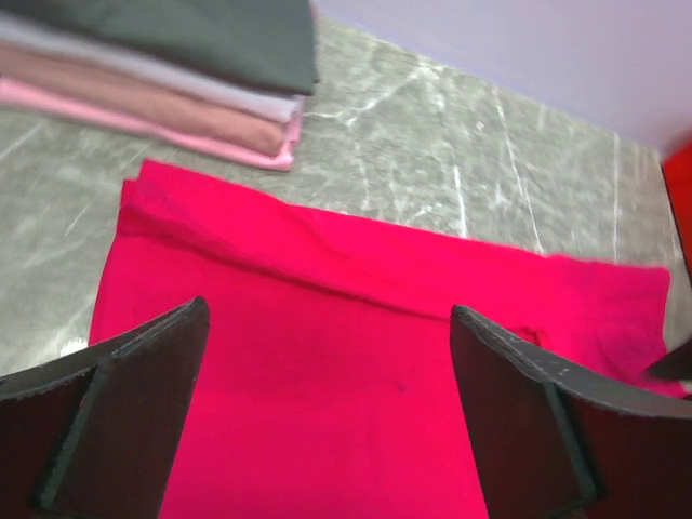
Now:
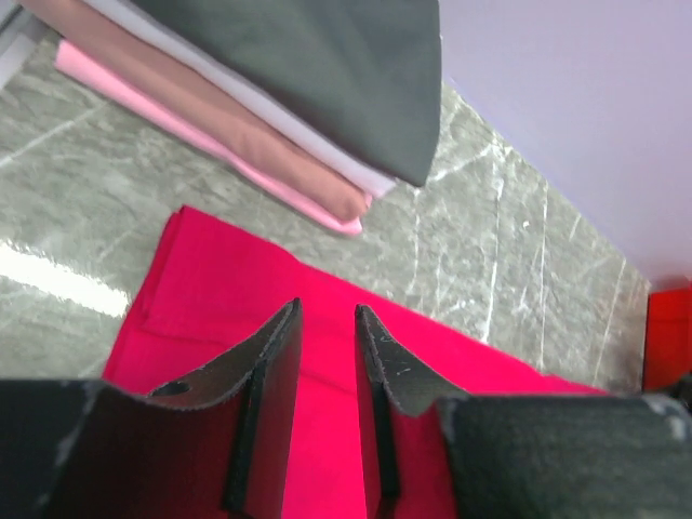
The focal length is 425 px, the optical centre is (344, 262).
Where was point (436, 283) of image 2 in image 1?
[392, 195]
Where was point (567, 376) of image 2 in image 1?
[576, 256]
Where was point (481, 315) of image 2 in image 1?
[453, 215]
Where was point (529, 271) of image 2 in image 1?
[498, 167]
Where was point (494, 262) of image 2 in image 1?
[454, 166]
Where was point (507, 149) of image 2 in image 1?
[439, 67]
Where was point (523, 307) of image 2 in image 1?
[501, 200]
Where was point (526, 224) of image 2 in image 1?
[480, 126]
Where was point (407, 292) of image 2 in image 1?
[362, 208]
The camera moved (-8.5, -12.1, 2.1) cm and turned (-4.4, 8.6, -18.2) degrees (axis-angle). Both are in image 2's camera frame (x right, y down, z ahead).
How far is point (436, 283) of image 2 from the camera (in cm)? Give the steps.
In image 1: (392, 195)
Lens distortion: small
Without the rotation = (392, 195) rotated by (4.4, -8.6, 18.2) degrees = (353, 171)
Parallax in y = 171 - 283 = -112 px
Pixels from centre = 171 - 262 = -91 px
Depth = (focal length · move down - pixels from centre · move ahead) / parallax = (425 · (-12.1) - (-91) · 2.1) / (-112) = (-5142.5 - (-191.1)) / (-112) = -4951.4 / (-112) = 44.2 cm
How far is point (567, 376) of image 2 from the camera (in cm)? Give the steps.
In image 1: (576, 256)
Lens distortion: small
Without the rotation = (576, 256) rotated by (4.4, -8.6, 18.2) degrees = (496, 284)
Parallax in y = 284 - 376 = -92 px
Pixels from centre = 284 - 262 = 22 px
Depth = (focal length · move down - pixels from centre · move ahead) / parallax = (425 · (-12.1) - 22 · 2.1) / (-92) = (-5142.5 - 46.2) / (-92) = -5188.7 / (-92) = 56.4 cm
